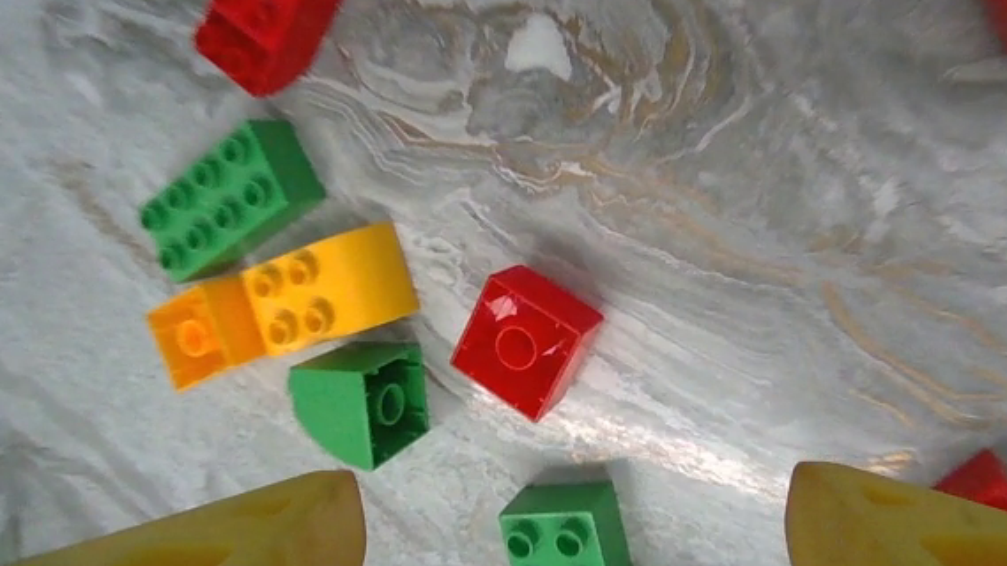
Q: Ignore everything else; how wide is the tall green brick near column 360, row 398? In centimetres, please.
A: A gripper closing on the tall green brick near column 360, row 398 needs an opening of about 4 centimetres.
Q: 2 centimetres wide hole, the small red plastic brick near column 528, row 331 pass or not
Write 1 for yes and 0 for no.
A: 0
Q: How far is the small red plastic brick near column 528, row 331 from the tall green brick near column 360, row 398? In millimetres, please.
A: The small red plastic brick near column 528, row 331 and the tall green brick near column 360, row 398 are 57 millimetres apart.
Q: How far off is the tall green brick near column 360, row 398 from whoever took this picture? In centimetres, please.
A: Along the camera's viewing axis, the tall green brick near column 360, row 398 is 21 centimetres out.
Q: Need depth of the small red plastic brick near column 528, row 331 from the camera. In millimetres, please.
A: The camera is separated from the small red plastic brick near column 528, row 331 by 193 millimetres.
